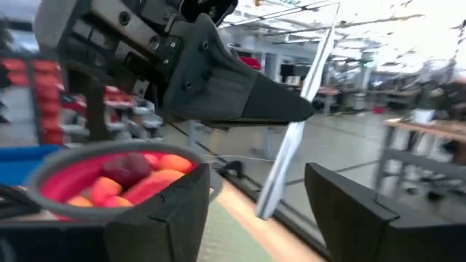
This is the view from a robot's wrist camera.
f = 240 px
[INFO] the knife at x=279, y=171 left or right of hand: right
